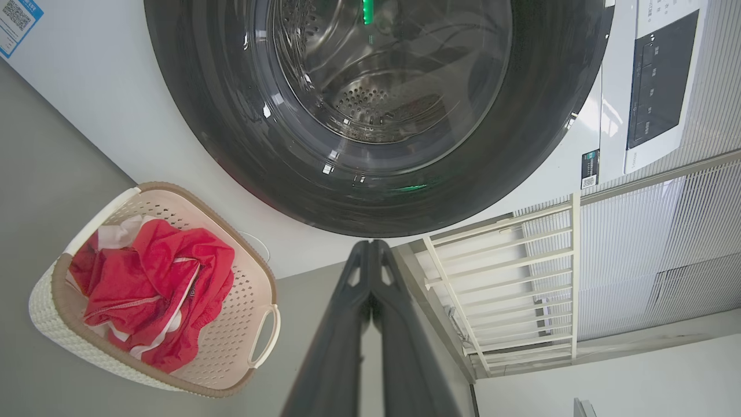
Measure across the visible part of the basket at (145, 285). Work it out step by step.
Physical size ≈ 28.6 cm
Edge pixels: (79, 232), (253, 373)
Size in the image = sqrt((253 - 79)^2 + (373 - 232)^2) = 224 px
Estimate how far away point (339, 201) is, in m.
0.414
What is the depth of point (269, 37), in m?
0.345
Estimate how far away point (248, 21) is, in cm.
31.7
